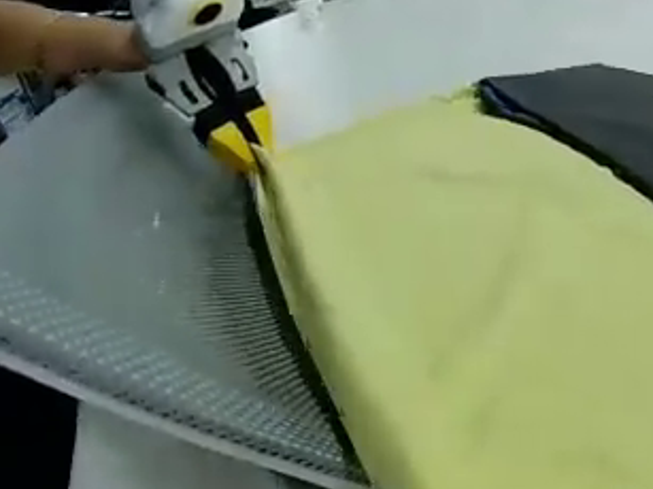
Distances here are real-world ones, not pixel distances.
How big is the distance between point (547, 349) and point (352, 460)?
8.6cm

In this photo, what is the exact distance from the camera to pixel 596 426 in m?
0.115

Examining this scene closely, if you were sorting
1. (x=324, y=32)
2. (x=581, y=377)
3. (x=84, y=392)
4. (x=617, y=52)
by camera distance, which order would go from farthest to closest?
(x=324, y=32) > (x=617, y=52) > (x=581, y=377) > (x=84, y=392)

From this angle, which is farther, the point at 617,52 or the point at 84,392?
the point at 617,52

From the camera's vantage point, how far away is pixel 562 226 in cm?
19.5

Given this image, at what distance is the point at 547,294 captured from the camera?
0.537 ft

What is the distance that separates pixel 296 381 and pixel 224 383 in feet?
0.159

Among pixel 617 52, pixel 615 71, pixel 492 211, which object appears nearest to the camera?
pixel 492 211

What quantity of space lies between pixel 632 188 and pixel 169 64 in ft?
1.089

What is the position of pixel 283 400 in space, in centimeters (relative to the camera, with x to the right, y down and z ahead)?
(-1.8, 5.8, 16.6)

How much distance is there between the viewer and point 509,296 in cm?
16.8

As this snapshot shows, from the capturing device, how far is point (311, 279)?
204mm

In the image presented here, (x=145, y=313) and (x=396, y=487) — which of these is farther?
(x=145, y=313)

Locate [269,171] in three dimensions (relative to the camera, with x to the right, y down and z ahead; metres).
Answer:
(-0.042, -0.052, 0.313)

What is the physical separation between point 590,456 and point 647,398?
3.2cm

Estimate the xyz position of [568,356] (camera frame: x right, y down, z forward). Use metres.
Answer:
(0.086, 0.037, 0.139)

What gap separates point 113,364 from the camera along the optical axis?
112mm

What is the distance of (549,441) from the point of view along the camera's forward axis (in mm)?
116

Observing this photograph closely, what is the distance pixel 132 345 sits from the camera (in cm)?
12.5

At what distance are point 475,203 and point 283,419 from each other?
0.476 ft

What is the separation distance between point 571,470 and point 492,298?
7.8 cm

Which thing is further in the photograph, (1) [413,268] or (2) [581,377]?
(1) [413,268]

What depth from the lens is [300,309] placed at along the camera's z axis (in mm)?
203
